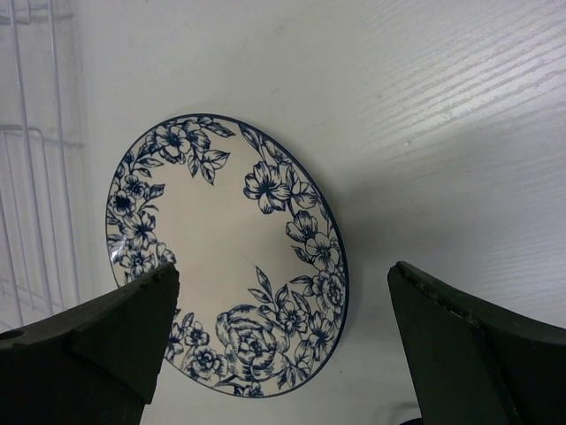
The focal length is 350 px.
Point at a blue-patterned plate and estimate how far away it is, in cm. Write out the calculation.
Location: (209, 197)
Edge pixels: (149, 129), (309, 378)
Size in the image = sqrt((309 - 149)^2 + (378 - 129)^2) = 296 px
Real size: about 20.6 cm
Distance = focal length * real size / size in the image = 350 * 20.6 / 296 = 24.4 cm
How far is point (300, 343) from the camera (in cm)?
24.3
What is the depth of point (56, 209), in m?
0.360
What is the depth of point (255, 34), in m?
0.222
